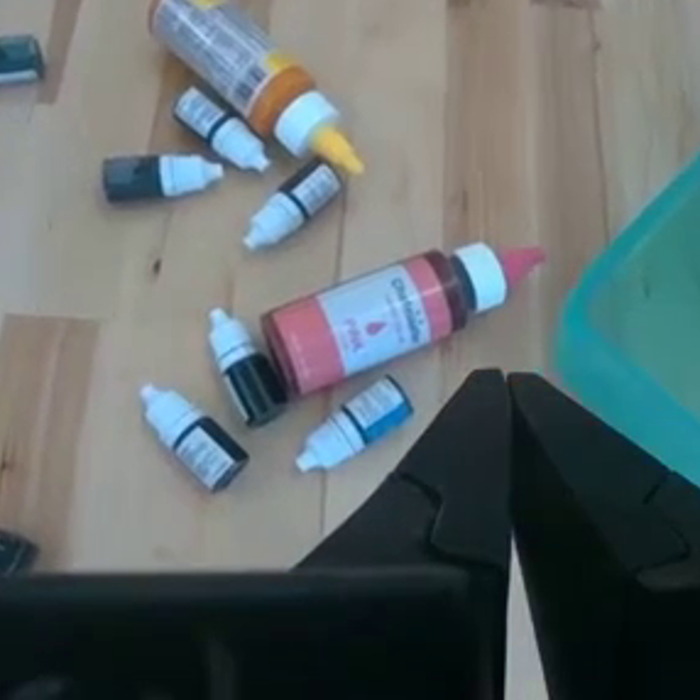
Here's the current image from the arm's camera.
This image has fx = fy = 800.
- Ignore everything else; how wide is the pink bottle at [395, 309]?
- 0.034 m
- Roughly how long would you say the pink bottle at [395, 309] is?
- 0.120 m
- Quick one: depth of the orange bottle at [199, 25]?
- 0.344 m
